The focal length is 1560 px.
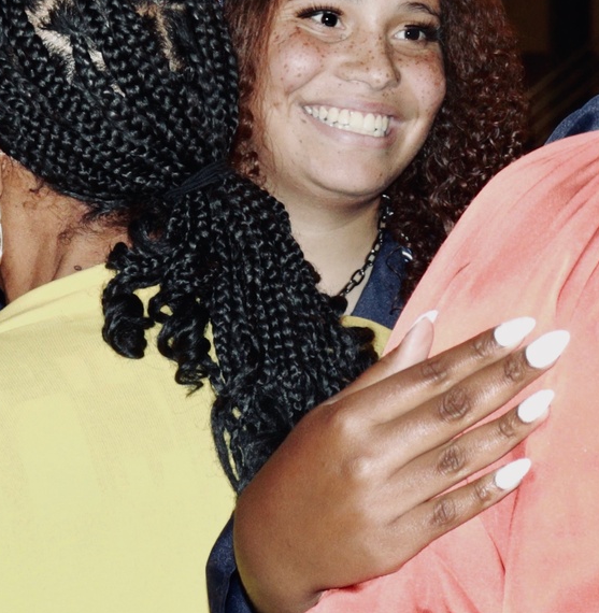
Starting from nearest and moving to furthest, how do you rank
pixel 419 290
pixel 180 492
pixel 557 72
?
pixel 419 290 < pixel 180 492 < pixel 557 72

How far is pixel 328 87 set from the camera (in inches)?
79.0

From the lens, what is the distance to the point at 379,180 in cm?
204

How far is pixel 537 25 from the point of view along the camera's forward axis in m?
14.2

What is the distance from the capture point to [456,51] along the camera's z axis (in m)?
2.24

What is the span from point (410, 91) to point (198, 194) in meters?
0.83

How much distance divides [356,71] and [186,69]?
78cm

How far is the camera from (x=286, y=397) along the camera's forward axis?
124 centimetres

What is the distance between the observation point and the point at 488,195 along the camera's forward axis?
1.00 meters

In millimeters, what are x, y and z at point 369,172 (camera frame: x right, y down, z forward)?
(91, -173, 2017)

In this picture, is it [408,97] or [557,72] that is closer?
[408,97]

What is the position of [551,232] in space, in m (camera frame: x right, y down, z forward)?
(0.15, -0.04, 0.95)

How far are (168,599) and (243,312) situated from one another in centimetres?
23

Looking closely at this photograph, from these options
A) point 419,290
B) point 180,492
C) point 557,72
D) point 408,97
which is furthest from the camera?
point 557,72

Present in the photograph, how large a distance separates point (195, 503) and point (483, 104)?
1227 mm

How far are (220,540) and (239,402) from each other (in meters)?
0.11

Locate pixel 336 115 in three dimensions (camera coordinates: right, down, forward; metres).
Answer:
(0.05, -0.25, 2.01)

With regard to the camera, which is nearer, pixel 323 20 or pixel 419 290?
pixel 419 290

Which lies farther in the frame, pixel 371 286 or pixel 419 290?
pixel 371 286

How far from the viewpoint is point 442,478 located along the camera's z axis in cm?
96

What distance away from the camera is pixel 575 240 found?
0.94 metres

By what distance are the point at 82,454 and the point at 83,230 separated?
0.71 ft

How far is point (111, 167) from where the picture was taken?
1.23m
